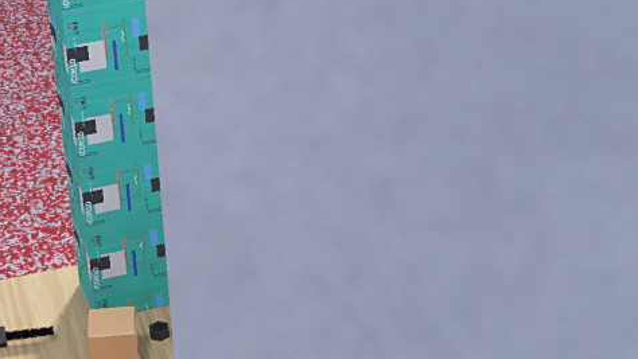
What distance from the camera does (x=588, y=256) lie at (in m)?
0.368

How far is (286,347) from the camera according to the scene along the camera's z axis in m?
0.428

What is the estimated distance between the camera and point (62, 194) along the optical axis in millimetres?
2801

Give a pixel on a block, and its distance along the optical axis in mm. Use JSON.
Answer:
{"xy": [113, 340], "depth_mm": 941}

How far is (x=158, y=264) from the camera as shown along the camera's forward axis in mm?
1000

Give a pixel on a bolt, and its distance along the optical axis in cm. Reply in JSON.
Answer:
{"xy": [20, 334], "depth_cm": 97.9}

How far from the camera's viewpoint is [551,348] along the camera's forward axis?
38.7 cm

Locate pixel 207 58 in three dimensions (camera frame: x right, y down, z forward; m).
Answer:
(-0.030, -0.032, 0.390)

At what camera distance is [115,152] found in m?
0.947

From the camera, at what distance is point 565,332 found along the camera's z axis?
0.382m

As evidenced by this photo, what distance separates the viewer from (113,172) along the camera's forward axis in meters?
0.953

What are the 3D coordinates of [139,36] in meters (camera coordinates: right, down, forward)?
(-0.113, -0.090, 0.914)
